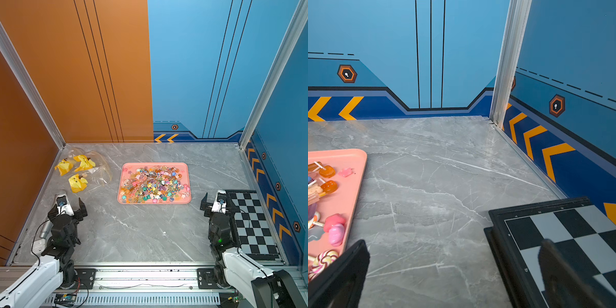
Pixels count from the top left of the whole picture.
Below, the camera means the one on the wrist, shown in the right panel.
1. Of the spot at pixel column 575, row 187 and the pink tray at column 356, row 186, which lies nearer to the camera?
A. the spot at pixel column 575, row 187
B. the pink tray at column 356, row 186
B. the pink tray at column 356, row 186
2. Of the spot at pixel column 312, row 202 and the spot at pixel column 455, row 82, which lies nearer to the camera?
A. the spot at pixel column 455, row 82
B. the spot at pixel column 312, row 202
B. the spot at pixel column 312, row 202
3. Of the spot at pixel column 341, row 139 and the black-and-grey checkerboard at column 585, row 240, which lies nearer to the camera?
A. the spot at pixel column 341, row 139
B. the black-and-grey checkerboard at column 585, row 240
B. the black-and-grey checkerboard at column 585, row 240
